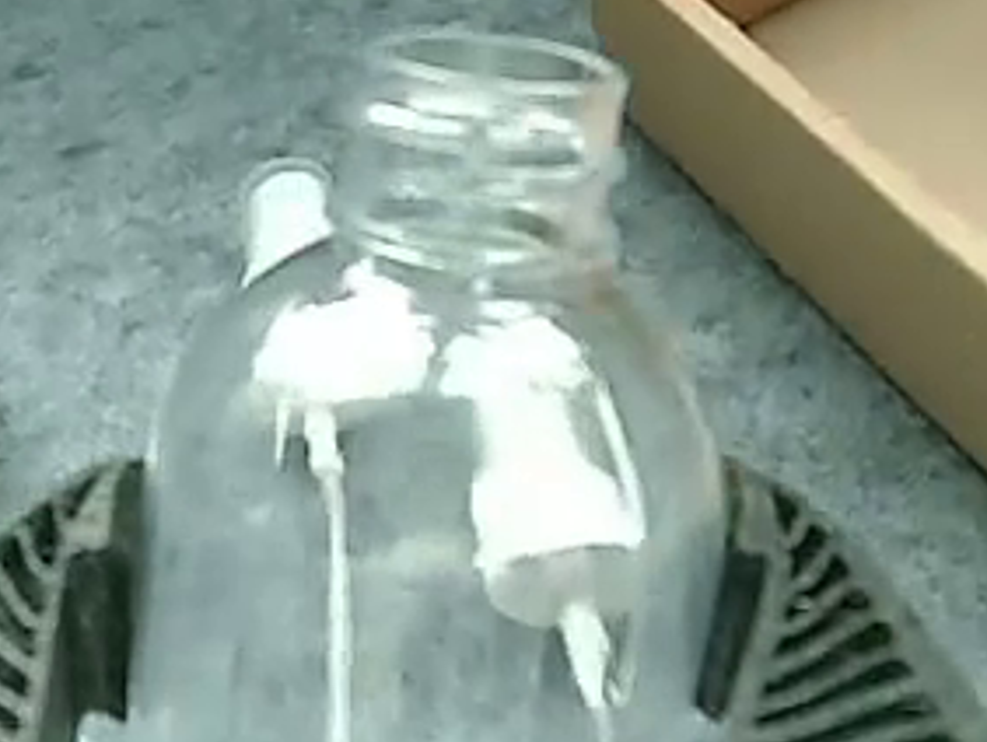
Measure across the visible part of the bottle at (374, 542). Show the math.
True span ≈ 4.0 cm
Endpoints: (148, 522), (717, 573)
Span in the image = √((717 - 148)² + (573 - 522)²) = 571 px
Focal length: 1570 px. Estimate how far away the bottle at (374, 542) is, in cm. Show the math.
Depth = focal length · true span / span in the image = 1570 · 4.0 / 571 = 11.0 cm
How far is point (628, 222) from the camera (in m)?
0.264
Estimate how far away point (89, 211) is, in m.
0.291
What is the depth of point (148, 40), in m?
0.319
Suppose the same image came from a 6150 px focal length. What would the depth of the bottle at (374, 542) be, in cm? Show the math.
Depth = focal length · true span / span in the image = 6150 · 4.0 / 571 = 43.1 cm
